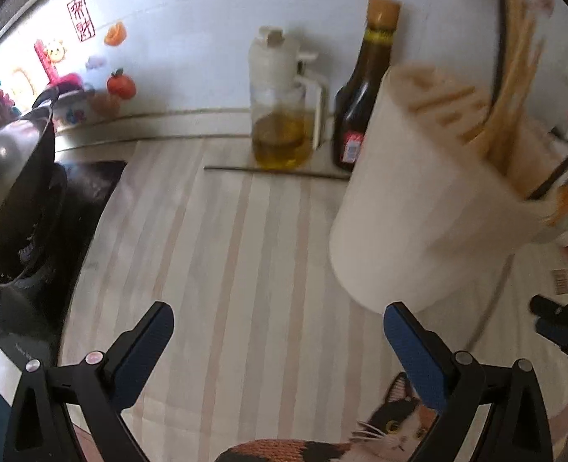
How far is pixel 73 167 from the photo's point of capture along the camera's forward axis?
37.4 centimetres

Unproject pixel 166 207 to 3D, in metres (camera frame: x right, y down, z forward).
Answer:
(-0.162, -0.032, 0.325)

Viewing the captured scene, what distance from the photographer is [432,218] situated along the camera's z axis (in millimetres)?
117

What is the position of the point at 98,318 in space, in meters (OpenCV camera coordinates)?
(-0.236, 0.112, 0.248)

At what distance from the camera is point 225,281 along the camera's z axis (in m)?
0.277

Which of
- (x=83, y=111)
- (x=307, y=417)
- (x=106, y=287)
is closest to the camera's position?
(x=307, y=417)

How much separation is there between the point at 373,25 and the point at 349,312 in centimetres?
30.3

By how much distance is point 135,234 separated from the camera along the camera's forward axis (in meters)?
0.305

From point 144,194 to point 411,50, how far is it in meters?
0.425

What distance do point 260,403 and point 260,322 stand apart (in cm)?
8.8

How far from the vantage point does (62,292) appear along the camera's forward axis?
256 mm

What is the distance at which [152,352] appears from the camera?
82mm

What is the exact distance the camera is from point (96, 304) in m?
0.256

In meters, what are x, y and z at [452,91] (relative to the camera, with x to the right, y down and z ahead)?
(0.122, -0.099, 0.133)

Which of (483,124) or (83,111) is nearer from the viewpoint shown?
(483,124)

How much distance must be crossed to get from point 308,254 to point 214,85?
10.88 inches

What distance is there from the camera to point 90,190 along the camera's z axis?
1.123ft

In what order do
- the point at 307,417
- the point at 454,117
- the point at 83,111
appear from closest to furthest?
the point at 454,117
the point at 307,417
the point at 83,111

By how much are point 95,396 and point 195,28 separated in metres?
0.370

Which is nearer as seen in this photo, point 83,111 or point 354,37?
point 354,37

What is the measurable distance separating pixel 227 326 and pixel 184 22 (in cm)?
37.8

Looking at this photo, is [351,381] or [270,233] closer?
[351,381]

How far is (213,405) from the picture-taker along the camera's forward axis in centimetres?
21.1
